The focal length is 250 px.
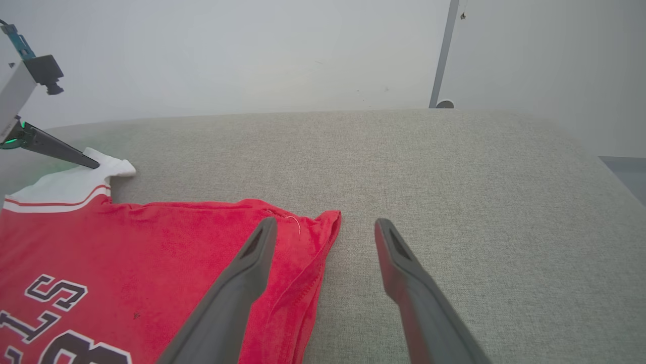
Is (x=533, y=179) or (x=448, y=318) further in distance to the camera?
(x=533, y=179)

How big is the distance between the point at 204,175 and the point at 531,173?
0.382 m

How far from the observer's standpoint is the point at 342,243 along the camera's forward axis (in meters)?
0.225

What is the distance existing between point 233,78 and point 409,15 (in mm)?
408

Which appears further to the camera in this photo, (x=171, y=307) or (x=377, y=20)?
(x=377, y=20)

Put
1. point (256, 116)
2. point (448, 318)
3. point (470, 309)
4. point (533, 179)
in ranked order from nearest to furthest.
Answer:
point (448, 318), point (470, 309), point (533, 179), point (256, 116)

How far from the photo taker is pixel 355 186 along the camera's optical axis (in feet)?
0.894

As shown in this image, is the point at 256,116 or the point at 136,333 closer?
the point at 136,333

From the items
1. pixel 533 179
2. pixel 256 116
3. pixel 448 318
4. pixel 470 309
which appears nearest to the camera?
pixel 448 318

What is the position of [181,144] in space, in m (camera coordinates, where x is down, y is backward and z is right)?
(-0.054, -0.369, -0.211)

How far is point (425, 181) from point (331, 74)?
1.300ft

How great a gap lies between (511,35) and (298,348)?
0.728m

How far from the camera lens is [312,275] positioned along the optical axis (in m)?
0.200

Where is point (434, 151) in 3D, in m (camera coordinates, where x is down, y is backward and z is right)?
(-0.035, -0.310, 0.139)

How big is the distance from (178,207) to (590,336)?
364mm

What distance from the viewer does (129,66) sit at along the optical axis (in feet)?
1.944

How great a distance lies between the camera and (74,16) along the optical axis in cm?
51.4

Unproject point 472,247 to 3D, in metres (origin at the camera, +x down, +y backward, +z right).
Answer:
(0.058, -0.212, 0.129)

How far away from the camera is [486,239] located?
8.54 inches

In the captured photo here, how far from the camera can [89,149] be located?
358 mm

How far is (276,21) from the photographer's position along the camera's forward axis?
0.507 meters

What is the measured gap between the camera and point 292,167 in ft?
0.992

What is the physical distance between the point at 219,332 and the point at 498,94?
78.9cm
